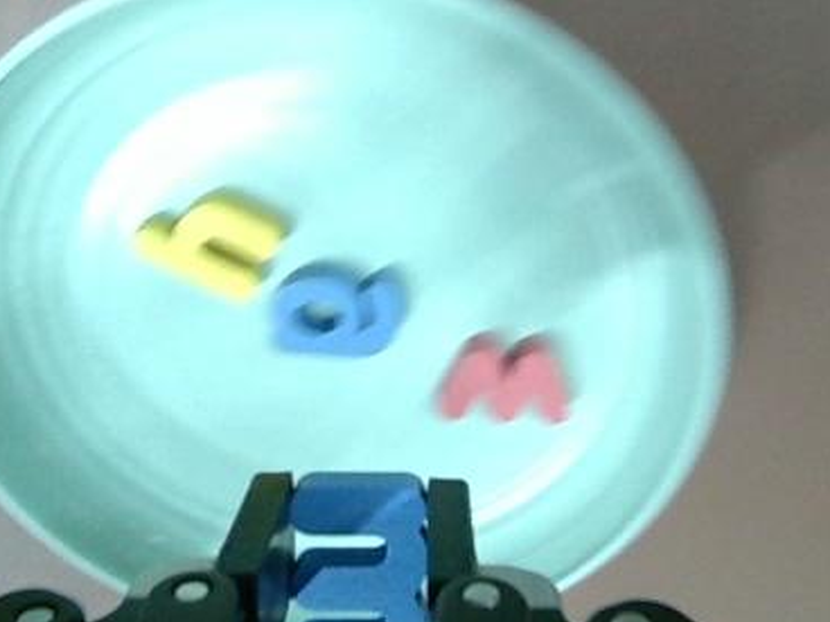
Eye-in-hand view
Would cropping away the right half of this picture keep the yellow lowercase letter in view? Yes.
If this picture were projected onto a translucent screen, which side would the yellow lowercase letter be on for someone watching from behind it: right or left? Right.
